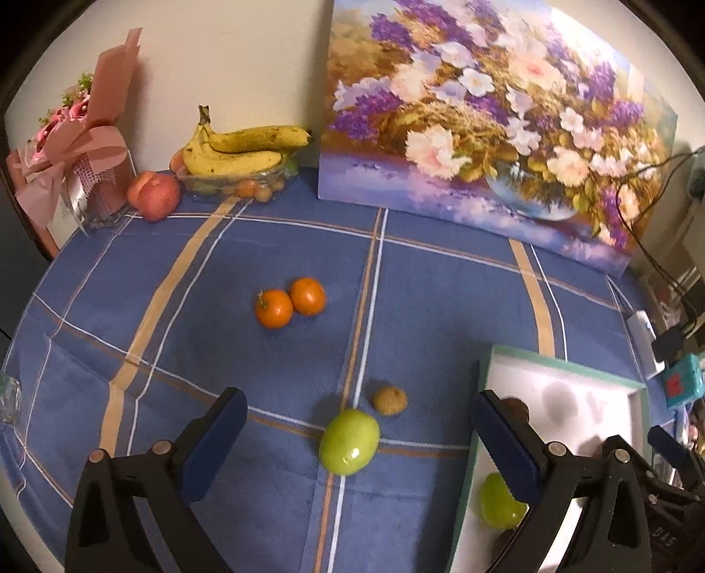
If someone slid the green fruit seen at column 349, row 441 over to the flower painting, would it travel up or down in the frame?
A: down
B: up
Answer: B
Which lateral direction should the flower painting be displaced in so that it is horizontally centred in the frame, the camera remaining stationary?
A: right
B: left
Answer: B
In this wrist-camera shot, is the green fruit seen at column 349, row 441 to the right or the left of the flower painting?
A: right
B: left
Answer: B
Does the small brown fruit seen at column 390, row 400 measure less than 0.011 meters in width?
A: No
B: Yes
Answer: A
